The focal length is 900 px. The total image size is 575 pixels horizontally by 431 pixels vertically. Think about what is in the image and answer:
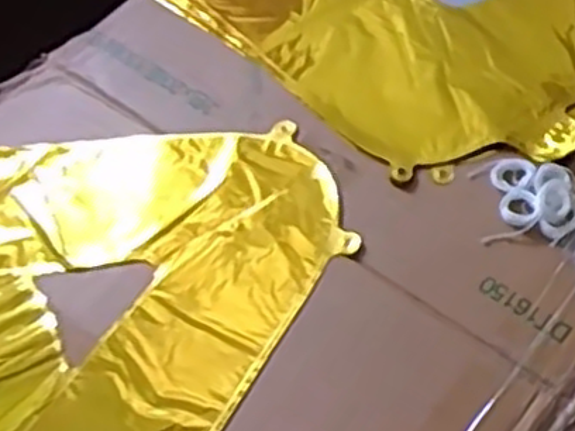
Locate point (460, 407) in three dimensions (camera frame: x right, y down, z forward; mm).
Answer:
(99, 112, 510)

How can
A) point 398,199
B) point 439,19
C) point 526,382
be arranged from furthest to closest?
point 439,19 → point 398,199 → point 526,382

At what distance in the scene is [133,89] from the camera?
719mm

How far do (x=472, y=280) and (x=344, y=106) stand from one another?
0.571 feet

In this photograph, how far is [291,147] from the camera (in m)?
0.647

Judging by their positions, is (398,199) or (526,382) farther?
(398,199)

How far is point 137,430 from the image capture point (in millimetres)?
552

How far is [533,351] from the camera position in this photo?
1.708ft

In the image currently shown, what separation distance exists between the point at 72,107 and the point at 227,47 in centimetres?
12.2

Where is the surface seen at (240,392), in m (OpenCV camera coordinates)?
(-0.027, 0.107, 0.555)

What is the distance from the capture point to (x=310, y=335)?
56.3cm

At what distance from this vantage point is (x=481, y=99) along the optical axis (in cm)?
62.9

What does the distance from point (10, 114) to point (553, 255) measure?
423 millimetres

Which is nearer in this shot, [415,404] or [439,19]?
[415,404]

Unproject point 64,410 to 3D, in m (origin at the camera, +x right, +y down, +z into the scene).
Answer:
(-0.131, 0.118, 0.574)

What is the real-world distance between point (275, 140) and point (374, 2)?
0.146 meters

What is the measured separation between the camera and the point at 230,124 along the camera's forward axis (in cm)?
67.8

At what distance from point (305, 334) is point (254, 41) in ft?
0.859

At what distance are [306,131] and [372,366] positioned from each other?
19.0 cm

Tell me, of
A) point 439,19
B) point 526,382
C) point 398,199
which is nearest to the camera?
point 526,382

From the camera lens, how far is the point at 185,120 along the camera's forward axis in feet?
2.227

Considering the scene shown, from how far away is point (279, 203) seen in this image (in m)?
0.621

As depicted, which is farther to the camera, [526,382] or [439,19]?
[439,19]
